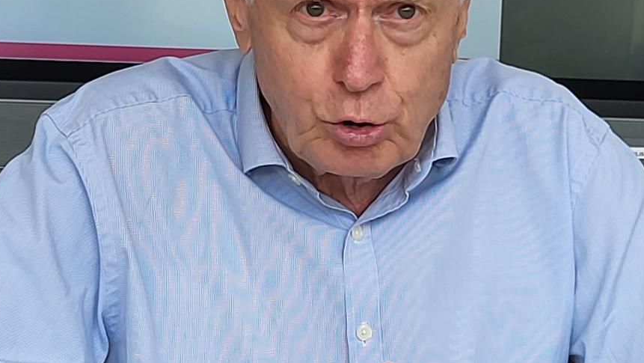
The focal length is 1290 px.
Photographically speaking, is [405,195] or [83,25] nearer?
[405,195]

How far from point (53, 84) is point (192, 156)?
0.57 metres

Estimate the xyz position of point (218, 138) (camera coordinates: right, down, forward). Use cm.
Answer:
(-11, -5, 138)

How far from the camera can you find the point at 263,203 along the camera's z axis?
1353mm

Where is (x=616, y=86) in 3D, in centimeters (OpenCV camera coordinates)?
(45, -15, 197)

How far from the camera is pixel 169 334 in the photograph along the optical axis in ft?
4.32

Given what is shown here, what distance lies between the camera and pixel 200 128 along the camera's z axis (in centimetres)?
139

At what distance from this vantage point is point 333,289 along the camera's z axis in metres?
1.34

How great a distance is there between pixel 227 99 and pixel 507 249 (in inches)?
13.6

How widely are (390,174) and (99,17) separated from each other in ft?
2.26

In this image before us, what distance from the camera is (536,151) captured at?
1.40m

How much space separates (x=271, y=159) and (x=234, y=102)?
0.41 ft

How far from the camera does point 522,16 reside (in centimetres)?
196

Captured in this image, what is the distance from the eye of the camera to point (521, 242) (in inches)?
53.9

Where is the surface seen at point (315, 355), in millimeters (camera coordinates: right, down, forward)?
(-6, 177, 1325)

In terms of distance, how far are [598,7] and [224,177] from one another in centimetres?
84

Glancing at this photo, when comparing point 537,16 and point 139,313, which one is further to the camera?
point 537,16

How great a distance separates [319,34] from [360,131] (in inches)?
4.1

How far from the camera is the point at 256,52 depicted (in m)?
1.32

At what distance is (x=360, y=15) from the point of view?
1.24 meters
